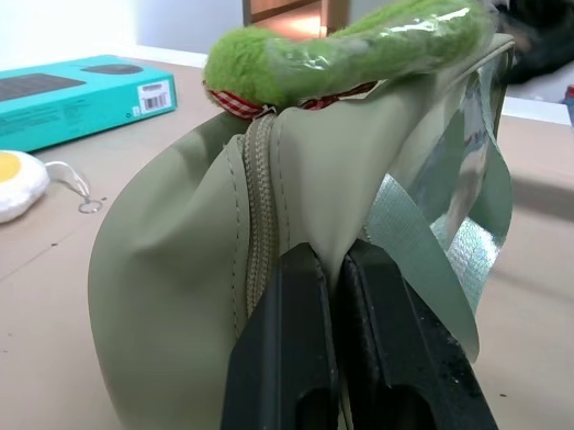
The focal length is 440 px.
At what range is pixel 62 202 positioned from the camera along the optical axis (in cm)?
37.0

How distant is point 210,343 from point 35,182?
30.3 centimetres

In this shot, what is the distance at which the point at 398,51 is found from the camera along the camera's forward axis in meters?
0.103

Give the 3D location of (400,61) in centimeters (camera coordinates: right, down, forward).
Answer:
(2.7, -3.7, 10.5)

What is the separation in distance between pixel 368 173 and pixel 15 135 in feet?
1.399

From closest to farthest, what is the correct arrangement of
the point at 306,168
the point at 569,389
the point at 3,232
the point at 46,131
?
the point at 306,168, the point at 569,389, the point at 3,232, the point at 46,131

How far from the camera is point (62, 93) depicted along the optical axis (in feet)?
1.465

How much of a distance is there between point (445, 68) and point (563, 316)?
0.752 feet

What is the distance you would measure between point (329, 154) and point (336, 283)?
32mm

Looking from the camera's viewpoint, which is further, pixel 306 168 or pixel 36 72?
pixel 36 72

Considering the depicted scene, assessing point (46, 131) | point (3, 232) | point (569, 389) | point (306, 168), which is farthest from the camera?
point (46, 131)

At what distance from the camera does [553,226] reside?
1.175ft

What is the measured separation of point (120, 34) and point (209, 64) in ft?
2.717

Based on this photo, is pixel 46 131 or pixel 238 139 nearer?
pixel 238 139

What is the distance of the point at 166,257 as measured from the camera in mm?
109

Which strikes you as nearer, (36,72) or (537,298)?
(537,298)

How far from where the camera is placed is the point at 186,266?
109 millimetres

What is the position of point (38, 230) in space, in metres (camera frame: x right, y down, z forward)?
(-0.194, 0.013, 0.336)

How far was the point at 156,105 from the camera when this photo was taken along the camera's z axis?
0.526 metres

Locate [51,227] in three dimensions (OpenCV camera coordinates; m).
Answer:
(-0.187, 0.010, 0.341)

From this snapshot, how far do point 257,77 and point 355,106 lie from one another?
26 mm

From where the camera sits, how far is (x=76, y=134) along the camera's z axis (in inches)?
18.15

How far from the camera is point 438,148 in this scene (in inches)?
5.40
